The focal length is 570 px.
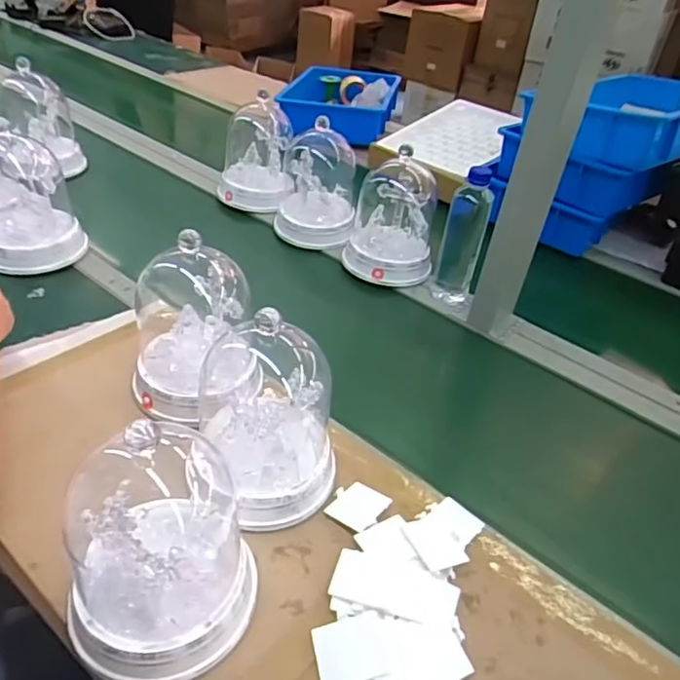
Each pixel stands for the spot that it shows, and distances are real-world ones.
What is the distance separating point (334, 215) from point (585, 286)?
94.6 cm

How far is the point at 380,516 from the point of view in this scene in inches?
22.78

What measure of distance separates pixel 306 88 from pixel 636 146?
1015 millimetres

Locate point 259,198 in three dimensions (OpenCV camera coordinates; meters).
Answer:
(-0.155, -0.274, 1.101)

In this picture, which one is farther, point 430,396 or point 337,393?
point 337,393

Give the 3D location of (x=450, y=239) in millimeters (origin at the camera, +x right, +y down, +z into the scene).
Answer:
(169, -154, 869)

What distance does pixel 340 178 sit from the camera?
3.411ft

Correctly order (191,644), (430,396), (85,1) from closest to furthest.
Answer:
(191,644) → (430,396) → (85,1)

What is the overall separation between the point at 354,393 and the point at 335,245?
312 millimetres

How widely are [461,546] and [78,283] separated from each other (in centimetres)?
68.5

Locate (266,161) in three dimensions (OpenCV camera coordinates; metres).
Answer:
(-0.149, -0.362, 1.155)

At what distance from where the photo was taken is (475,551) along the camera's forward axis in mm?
566

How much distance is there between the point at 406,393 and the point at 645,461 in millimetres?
415

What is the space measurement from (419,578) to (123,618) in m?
0.254

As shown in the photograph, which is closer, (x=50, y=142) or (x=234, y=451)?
(x=234, y=451)

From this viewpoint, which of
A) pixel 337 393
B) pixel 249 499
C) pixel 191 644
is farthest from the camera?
pixel 337 393

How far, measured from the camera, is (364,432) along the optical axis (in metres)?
1.176

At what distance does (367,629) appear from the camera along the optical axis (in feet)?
1.590

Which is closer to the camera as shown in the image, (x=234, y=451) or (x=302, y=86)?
(x=234, y=451)

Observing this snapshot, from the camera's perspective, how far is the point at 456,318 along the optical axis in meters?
0.919

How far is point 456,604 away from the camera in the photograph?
514 millimetres

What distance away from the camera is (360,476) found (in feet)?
2.072

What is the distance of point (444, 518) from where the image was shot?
583 millimetres
